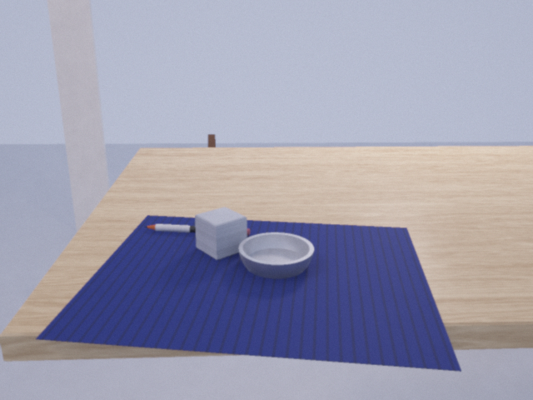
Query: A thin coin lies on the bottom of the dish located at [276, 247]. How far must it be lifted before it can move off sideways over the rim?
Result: 16 mm
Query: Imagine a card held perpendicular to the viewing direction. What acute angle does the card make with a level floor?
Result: 70°
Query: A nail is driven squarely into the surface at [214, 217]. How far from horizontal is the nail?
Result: 90°
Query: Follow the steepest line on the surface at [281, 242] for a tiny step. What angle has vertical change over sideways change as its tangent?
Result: 71°
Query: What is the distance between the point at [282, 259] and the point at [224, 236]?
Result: 69 mm
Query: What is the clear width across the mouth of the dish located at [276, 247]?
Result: 72 mm
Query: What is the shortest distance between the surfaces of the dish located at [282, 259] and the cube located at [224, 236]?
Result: 7 mm
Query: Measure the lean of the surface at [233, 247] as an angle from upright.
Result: 0°
